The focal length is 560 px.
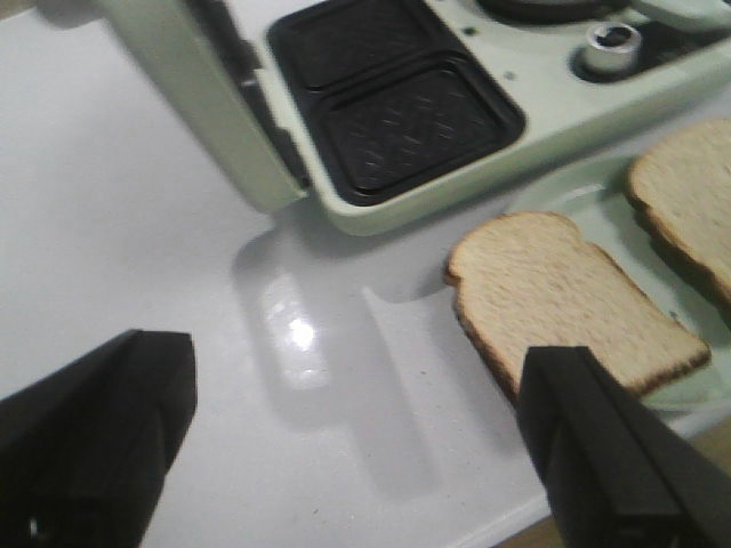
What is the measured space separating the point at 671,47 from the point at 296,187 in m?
0.279

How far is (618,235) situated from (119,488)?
0.364 m

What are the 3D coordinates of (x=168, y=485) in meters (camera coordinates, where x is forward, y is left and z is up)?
(0.341, 0.120, -0.143)

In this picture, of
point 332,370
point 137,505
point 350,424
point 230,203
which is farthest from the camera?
point 230,203

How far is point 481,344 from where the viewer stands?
12.54 inches

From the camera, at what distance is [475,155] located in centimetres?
36.9

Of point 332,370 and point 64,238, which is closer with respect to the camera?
point 332,370

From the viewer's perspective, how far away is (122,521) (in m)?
0.076

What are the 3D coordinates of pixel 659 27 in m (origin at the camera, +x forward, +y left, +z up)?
(0.398, -0.206, 0.155)

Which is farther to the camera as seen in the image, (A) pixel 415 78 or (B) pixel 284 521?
(A) pixel 415 78

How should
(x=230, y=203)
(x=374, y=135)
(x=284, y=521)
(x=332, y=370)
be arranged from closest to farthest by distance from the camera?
(x=284, y=521) < (x=332, y=370) < (x=374, y=135) < (x=230, y=203)

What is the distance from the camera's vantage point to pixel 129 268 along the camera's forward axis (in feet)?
1.467

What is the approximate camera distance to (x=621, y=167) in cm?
39.1

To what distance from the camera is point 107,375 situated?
0.091m

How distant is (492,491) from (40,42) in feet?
2.326

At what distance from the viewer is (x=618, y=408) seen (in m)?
0.089

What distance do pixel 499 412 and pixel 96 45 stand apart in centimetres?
60.9

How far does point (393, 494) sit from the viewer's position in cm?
31.3

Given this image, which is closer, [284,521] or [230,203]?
[284,521]

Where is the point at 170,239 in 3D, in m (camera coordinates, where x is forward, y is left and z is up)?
(0.457, 0.159, 0.008)

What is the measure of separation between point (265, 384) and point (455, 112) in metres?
0.228

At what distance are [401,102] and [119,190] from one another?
26.8 cm

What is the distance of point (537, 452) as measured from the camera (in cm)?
10.0
